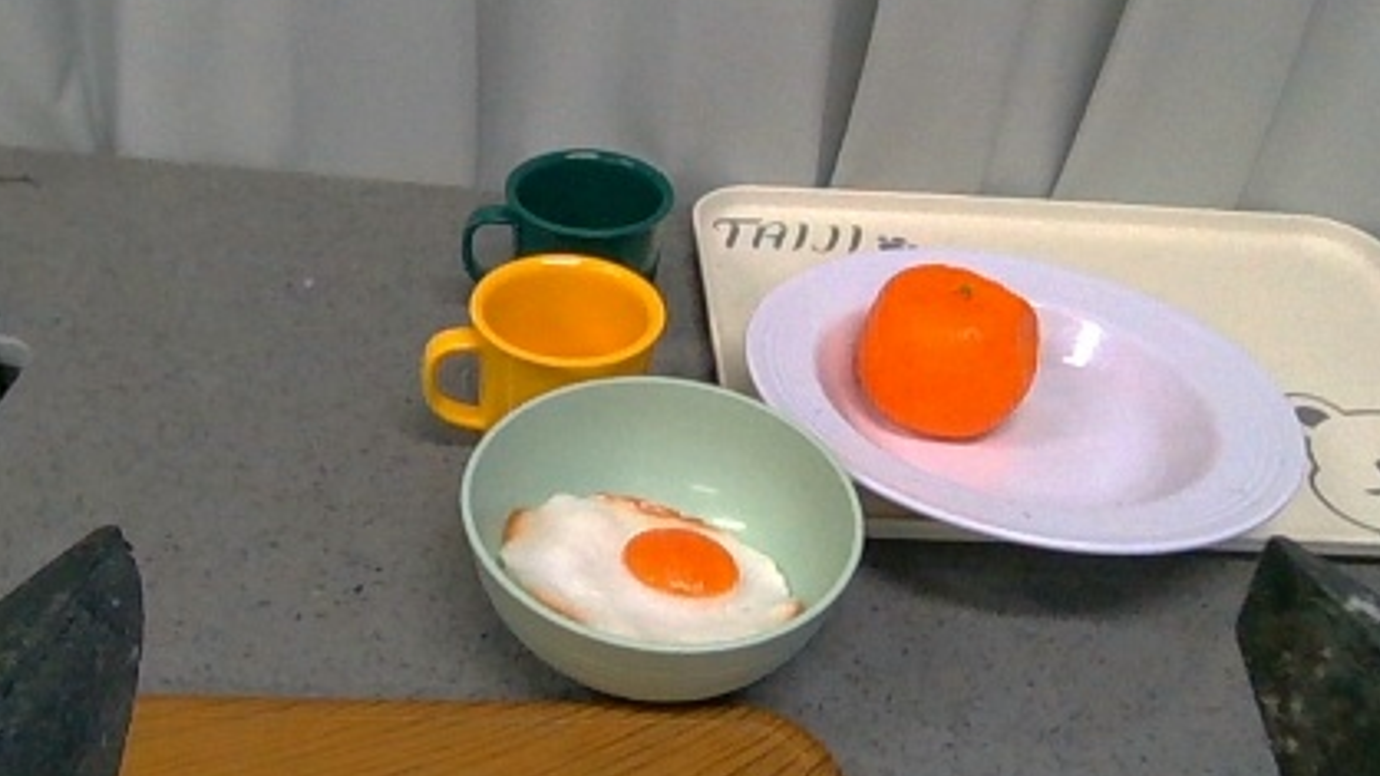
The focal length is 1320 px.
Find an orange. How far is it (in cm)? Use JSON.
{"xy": [945, 351], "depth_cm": 53.7}
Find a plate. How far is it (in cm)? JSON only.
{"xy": [1150, 440], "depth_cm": 57.1}
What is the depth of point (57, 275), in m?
0.651
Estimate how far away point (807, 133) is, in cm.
70.7
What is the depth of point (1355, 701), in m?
0.086
